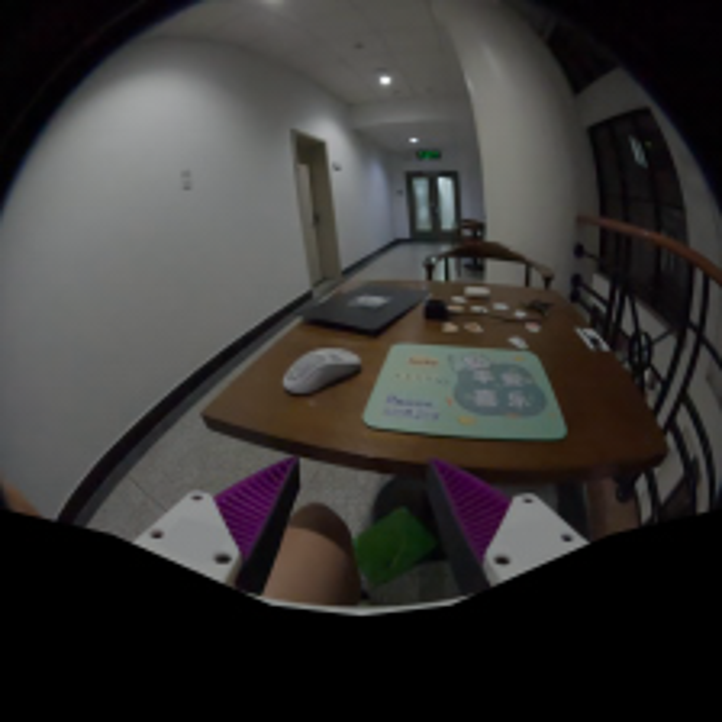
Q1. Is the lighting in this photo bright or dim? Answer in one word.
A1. Dim

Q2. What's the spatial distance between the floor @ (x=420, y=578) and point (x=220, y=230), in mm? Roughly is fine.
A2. about 2450 millimeters

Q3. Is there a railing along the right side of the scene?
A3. Yes, there is.

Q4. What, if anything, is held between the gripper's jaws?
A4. The gripper is not holding anything.

